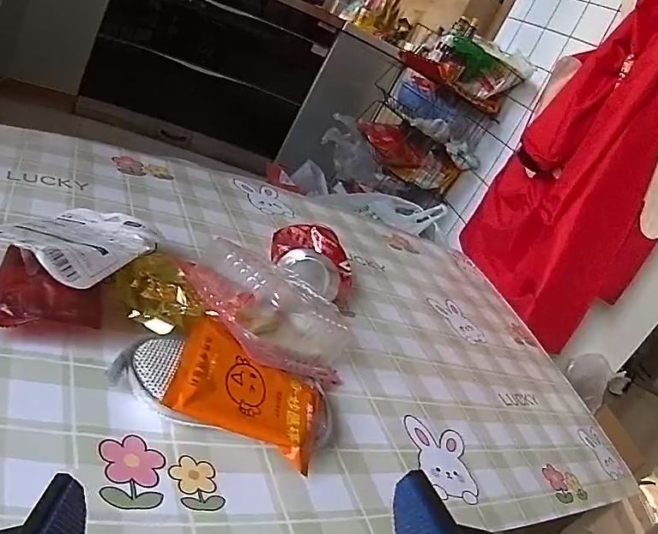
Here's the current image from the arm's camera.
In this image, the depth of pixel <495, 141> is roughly 176 cm.
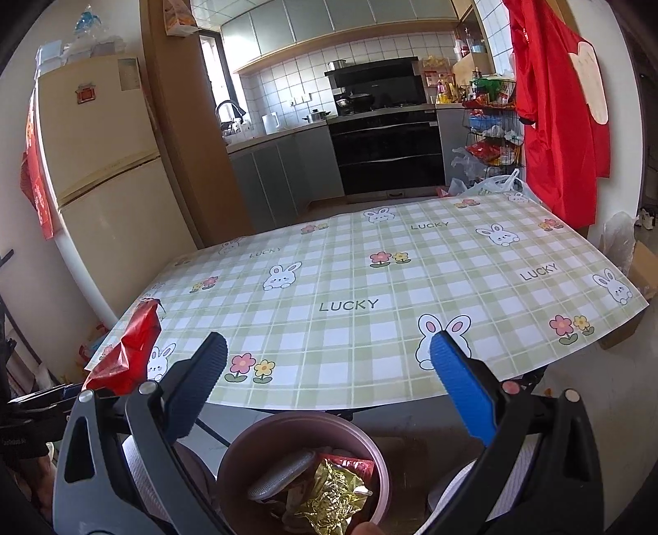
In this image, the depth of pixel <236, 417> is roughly 76 cm.
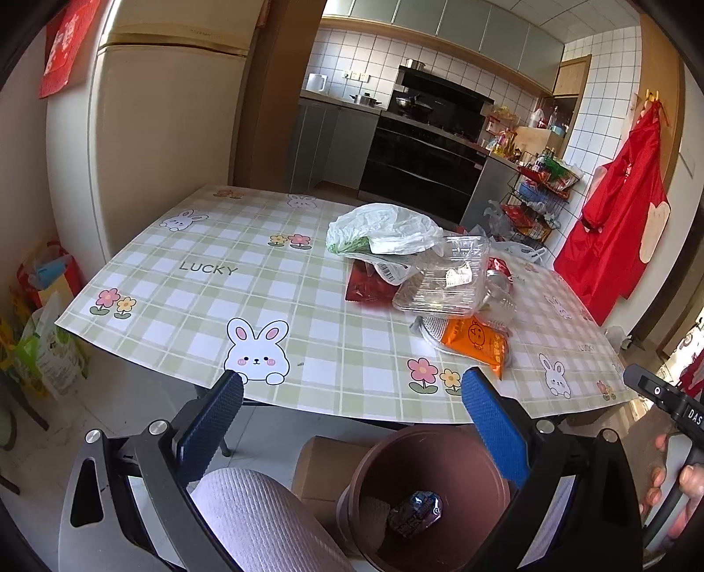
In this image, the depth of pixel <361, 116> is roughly 182 cm.
